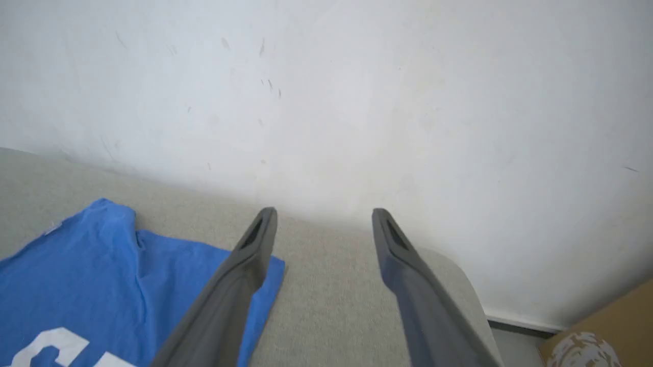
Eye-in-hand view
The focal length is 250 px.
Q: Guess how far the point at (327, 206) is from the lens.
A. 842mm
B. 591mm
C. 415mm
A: B.
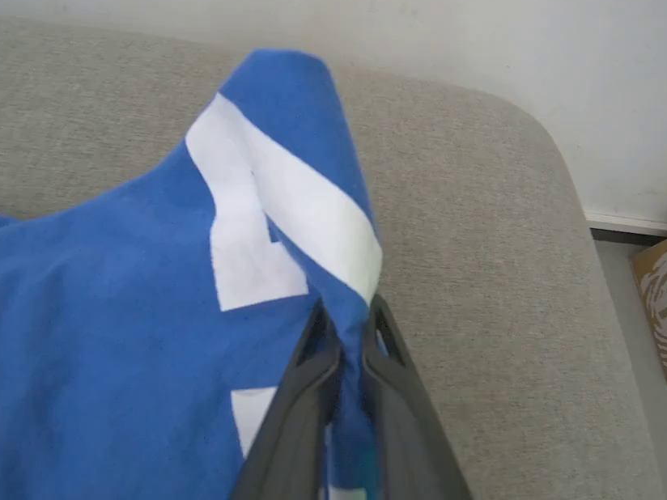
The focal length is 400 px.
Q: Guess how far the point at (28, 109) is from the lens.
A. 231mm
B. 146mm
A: A.
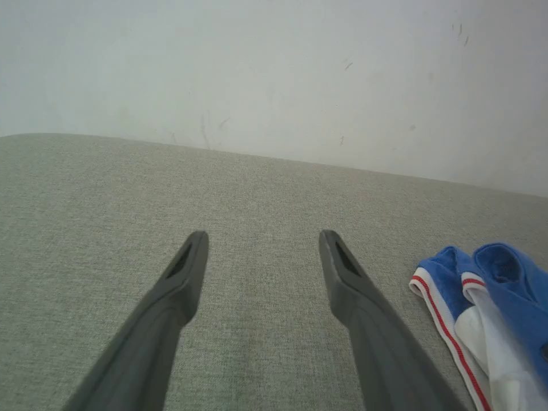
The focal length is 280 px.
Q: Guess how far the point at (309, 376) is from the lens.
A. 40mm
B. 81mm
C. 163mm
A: C.
